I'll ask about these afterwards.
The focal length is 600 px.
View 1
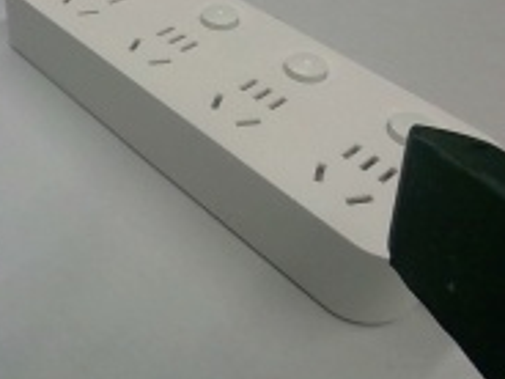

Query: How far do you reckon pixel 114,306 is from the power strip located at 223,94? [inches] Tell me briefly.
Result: Approximately 3.1 inches.
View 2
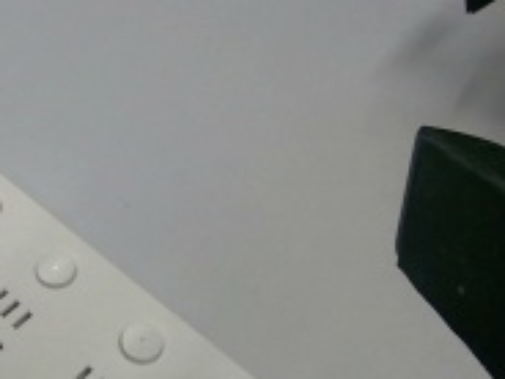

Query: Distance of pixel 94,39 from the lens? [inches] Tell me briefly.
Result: About 14.0 inches from the camera.
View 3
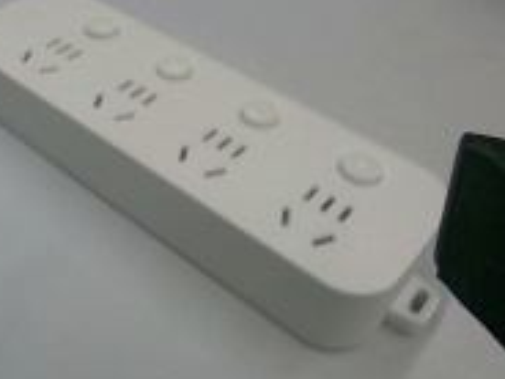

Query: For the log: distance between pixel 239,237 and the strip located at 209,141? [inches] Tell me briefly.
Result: Close to 1.7 inches.
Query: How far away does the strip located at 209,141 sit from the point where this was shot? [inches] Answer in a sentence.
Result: I'd say 8.5 inches.
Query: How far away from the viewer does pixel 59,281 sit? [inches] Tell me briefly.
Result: Estimated at 7.8 inches.
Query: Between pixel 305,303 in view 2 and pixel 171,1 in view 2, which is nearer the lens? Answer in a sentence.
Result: Pixel 305,303 in view 2 sits closer.
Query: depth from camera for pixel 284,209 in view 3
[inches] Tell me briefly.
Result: About 7.8 inches.
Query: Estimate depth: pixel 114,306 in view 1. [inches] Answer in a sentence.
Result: I'd say 6.9 inches.
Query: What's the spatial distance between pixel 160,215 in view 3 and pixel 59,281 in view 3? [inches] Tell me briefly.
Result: Somewhere around 1.7 inches.
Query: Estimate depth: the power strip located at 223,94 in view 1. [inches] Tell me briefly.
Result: Approximately 7.9 inches.
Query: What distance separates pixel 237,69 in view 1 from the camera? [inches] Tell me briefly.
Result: 8.3 inches from the camera.
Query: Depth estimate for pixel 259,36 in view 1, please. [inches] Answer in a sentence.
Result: The depth is 8.9 inches.
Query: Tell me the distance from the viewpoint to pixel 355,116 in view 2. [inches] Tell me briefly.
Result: Somewhere near 14.0 inches.
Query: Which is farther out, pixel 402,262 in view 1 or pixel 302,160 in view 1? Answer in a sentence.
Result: Pixel 302,160 in view 1 is deeper.
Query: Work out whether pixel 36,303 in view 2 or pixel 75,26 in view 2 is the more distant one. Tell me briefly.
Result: Pixel 75,26 in view 2, I'd say.
